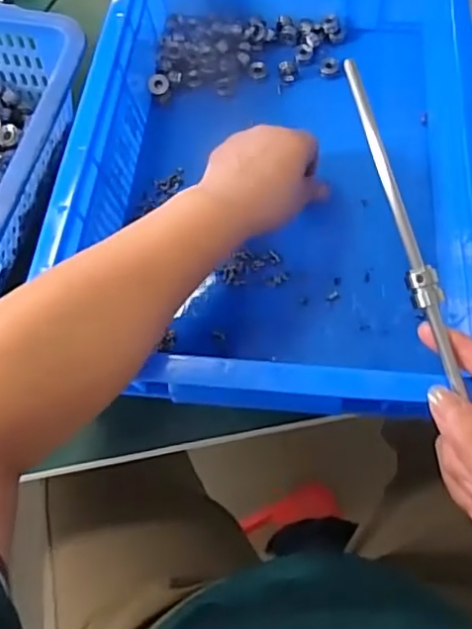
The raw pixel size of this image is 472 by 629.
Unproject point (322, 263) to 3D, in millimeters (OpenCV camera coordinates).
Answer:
(72, -46, 478)

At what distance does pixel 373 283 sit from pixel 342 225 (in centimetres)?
5.5

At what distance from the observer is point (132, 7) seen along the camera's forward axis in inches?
18.73

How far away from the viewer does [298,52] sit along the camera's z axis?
0.54m

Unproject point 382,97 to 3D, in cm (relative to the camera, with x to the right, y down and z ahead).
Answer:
(14.6, -21.6, 53.3)

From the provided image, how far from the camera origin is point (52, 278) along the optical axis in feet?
1.07

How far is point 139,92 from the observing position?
519 millimetres

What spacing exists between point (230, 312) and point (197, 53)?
0.26 meters

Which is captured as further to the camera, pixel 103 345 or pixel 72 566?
pixel 72 566

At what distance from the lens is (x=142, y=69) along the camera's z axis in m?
0.53

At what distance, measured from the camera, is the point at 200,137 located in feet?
1.74

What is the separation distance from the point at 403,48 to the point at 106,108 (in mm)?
311

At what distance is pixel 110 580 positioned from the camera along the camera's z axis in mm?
587

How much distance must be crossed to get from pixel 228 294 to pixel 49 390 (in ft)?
0.64

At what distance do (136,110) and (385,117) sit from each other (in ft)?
0.78

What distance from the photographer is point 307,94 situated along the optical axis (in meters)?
0.53

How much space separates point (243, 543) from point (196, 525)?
0.05 metres

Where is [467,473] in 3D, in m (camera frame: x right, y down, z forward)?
(0.125, 0.080, 0.328)

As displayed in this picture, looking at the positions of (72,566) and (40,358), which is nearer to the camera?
(40,358)

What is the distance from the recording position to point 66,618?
0.59 m
